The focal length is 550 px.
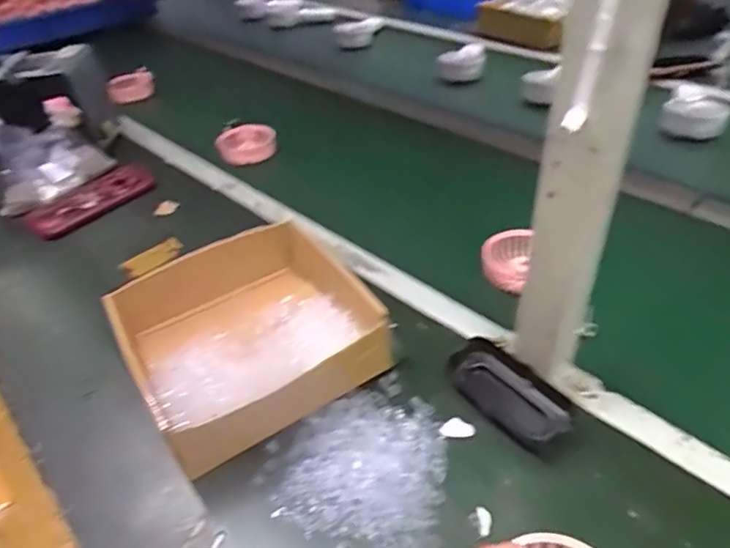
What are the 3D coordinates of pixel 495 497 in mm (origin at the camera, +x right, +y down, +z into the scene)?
(98, 168, 415)

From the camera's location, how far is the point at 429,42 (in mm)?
1386

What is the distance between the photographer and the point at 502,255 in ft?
2.13

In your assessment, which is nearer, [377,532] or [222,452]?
[377,532]

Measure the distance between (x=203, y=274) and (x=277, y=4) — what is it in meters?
1.17

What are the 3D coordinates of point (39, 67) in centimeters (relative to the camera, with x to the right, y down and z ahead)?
(-50.0, -31.7, 84.7)

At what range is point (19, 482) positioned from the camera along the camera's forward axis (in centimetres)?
46.1

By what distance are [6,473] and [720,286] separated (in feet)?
2.55

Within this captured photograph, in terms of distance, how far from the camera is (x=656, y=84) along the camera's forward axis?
967 millimetres

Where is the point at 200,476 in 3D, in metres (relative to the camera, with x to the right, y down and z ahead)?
(-0.133, 0.163, 0.445)

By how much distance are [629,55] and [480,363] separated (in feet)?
0.90

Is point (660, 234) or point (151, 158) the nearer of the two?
point (660, 234)

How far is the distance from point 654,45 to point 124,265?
581mm

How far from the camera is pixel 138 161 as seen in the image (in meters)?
0.85

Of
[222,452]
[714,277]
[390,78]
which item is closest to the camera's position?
[222,452]

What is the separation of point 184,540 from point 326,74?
117.6 cm

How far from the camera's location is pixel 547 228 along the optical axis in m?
0.41

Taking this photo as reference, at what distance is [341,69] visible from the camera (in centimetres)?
136.0

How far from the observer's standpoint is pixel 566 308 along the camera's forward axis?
444mm

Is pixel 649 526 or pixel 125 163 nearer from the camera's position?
pixel 649 526

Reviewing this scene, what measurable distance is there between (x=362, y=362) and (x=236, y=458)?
5.15 inches

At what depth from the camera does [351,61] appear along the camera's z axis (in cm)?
135.3

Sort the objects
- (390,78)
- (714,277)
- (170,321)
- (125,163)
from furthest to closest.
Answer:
(390,78) > (125,163) > (714,277) > (170,321)
